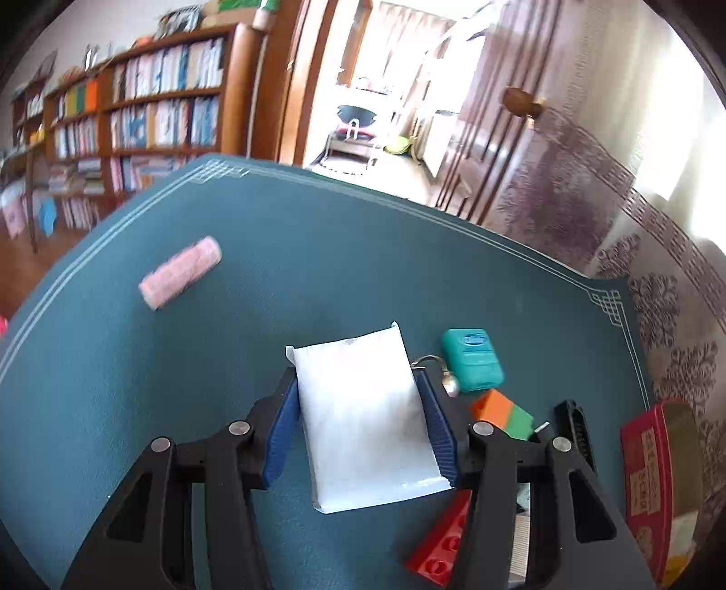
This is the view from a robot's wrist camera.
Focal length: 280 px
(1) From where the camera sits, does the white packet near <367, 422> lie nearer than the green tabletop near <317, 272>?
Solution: yes
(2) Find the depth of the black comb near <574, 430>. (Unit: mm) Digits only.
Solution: 154
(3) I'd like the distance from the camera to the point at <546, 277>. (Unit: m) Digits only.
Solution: 0.327
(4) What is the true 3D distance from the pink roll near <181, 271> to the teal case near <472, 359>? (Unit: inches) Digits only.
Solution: 8.6
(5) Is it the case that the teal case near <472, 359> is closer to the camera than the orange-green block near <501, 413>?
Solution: no
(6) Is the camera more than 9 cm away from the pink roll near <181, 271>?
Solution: yes
